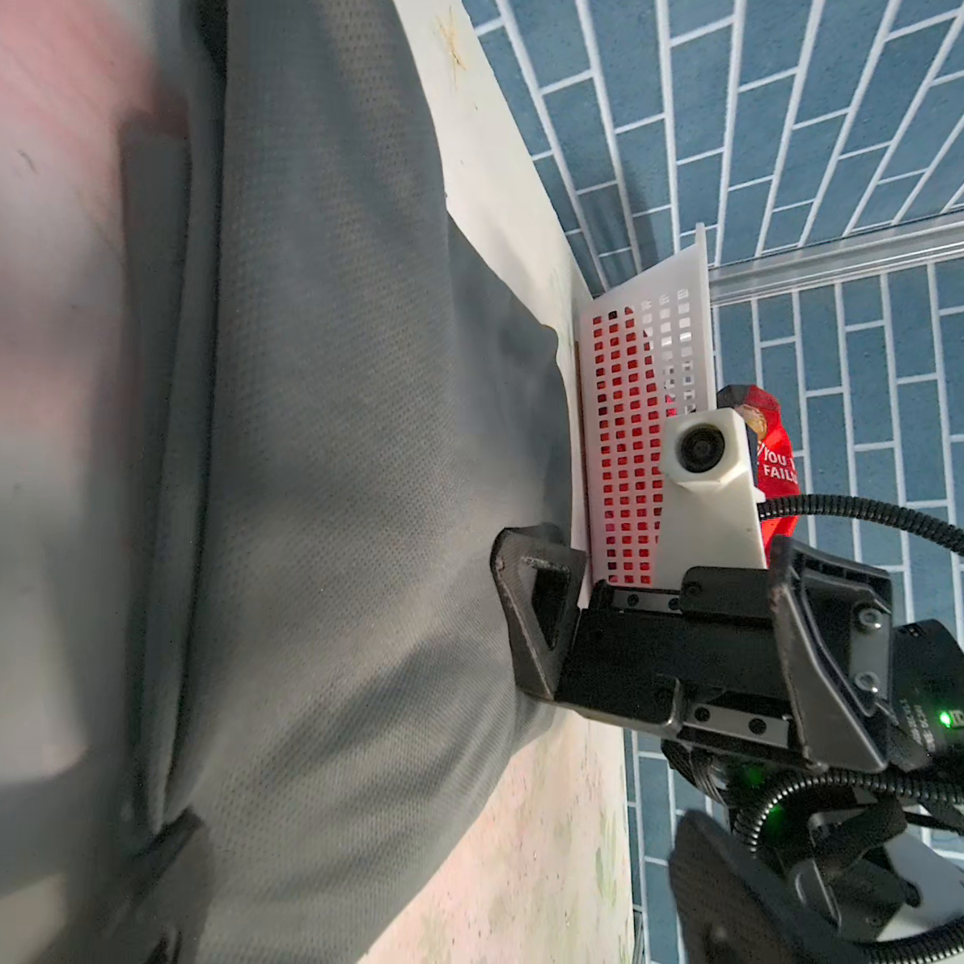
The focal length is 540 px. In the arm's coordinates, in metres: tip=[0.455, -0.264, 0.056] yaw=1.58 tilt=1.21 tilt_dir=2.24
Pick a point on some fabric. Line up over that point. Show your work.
Fabric: pixel (383, 429)
Where the gripper would land: (276, 808)
Gap right in the picture ≈ 0.014 m
Gap up in the picture ≈ 0.074 m
Picture right, in the arm's axes = (cos(yaw), sin(yaw)) = (cos(1.58), sin(1.58)) = (-0.009, 1.000)
Picture up, in the arm's axes = (-sin(yaw), cos(yaw)) = (-1.000, -0.009)
Move = gap right × picture right + gap up × picture up = 0.014 × (-0.009, 1.000) + 0.074 × (-1.000, -0.009) = (-0.074, 0.013) m
New position = tip + move = (0.455, -0.264) + (-0.074, 0.013) = (0.381, -0.251) m
Distance to move = √((-0.074)² + 0.013²) = 0.075 m
Already lined up (within 0.02 m)? 0.075 ≥ 0.02, so no
